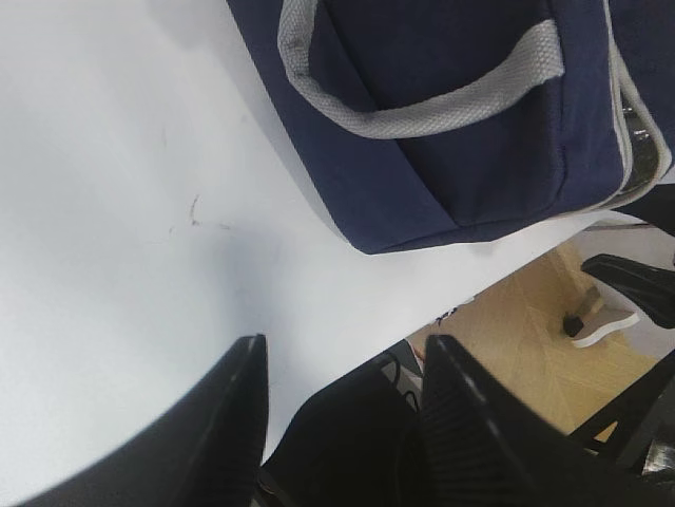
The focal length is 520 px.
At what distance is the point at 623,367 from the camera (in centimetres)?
149.3

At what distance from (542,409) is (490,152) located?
135.1 centimetres

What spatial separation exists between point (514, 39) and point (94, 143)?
0.844ft

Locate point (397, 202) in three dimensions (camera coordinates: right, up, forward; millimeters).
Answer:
(34, 19, 299)

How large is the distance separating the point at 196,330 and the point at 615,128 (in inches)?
10.66

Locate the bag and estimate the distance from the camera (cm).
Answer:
[476,126], 23.6 cm

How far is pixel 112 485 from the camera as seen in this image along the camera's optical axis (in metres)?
0.06

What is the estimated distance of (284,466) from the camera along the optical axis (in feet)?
2.49

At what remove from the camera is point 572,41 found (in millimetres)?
194

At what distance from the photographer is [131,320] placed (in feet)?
1.10

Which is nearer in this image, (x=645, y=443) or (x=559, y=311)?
(x=645, y=443)

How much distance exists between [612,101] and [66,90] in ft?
1.00

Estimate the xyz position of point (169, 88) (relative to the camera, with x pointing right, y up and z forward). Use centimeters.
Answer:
(-11.3, 9.8, 34.9)

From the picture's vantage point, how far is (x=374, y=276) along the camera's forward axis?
1.311 feet

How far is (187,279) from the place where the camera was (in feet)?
1.14

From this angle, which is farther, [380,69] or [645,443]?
[645,443]

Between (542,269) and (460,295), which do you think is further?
(542,269)

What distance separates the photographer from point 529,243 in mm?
456
